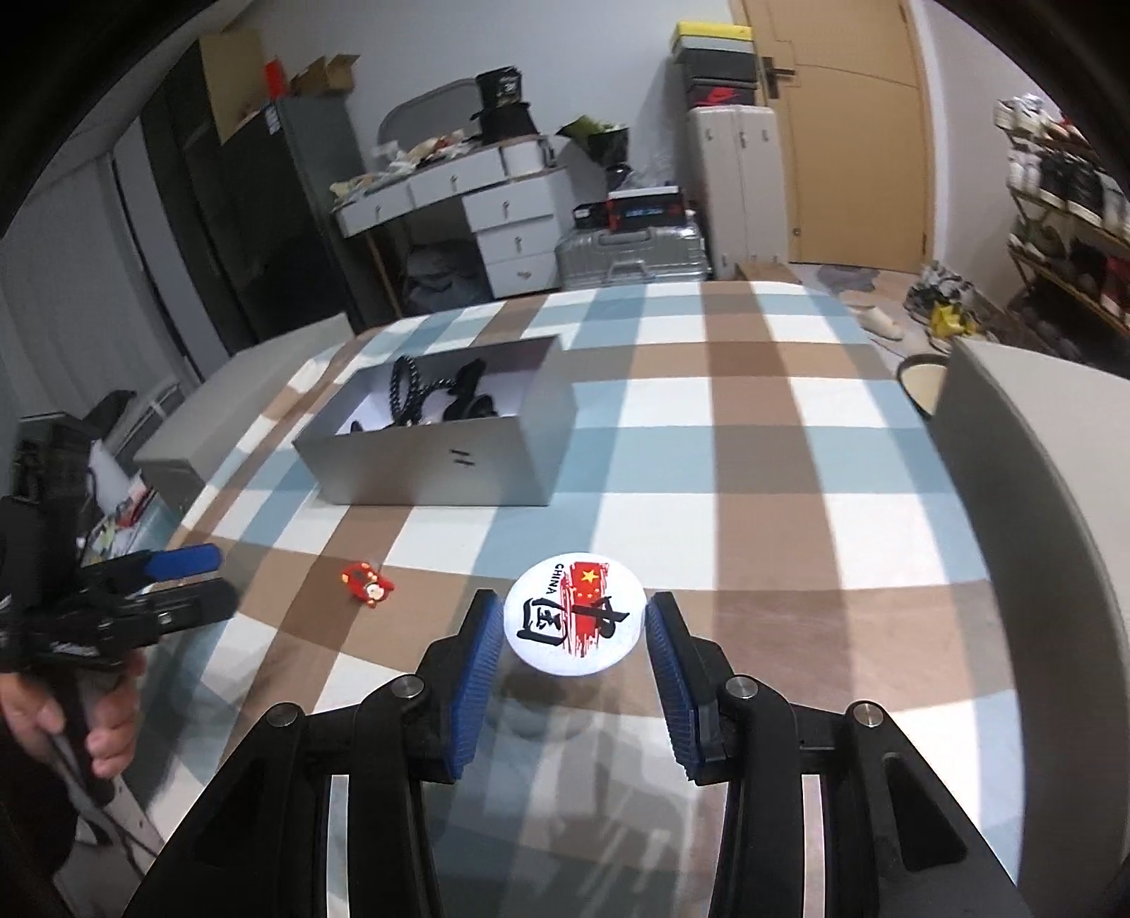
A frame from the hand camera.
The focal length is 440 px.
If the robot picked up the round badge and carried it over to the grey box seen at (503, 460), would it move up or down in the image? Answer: Up
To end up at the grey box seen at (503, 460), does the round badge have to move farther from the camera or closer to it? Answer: Farther
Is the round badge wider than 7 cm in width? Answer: No
